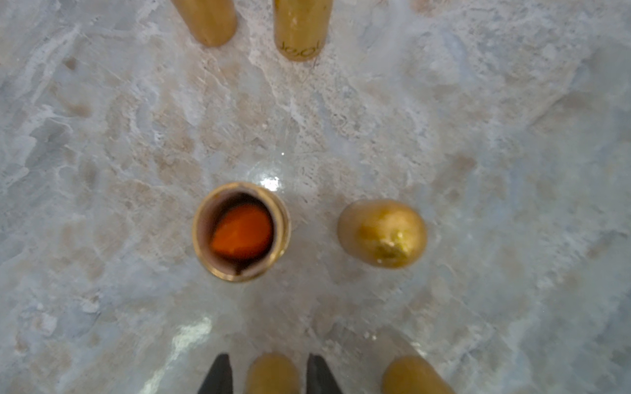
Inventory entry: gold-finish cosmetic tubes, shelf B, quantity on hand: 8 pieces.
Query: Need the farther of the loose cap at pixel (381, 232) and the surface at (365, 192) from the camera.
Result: The surface at (365, 192).
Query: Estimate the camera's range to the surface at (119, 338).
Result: About 4.3 inches.
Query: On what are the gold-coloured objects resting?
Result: On a marbled surface.
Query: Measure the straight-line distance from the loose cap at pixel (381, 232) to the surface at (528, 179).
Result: About 2.8 inches.
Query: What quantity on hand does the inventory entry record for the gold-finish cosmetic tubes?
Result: The recorded quantity on hand is 8 pieces.
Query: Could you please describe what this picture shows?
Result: Several gold-coloured cylindrical objects, one of them holding something orange-red, are arranged on a marbled grey and beige surface, with dark gripper fingers at the bottom edge.
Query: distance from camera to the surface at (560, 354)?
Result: About 4.8 inches.
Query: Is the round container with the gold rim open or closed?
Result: Open.
